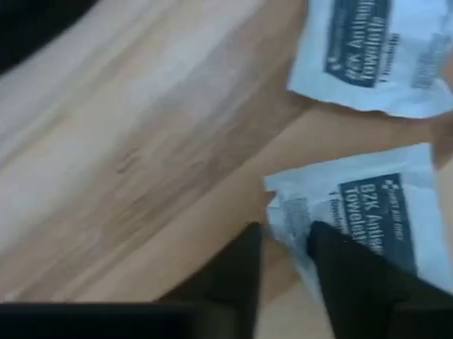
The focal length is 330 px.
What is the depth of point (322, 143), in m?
0.091
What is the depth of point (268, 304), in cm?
9.7
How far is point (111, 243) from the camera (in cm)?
9.8
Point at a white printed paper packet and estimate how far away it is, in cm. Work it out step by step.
Pixel: (377, 44)
Opposite edges: (301, 37), (446, 59)
Size in pixels = √((446 − 301)² + (59 − 37)²) = 147 px
Real size ≈ 4.0 cm
Depth = focal length × real size / size in pixels = 330 × 4.0 / 147 = 9.0 cm
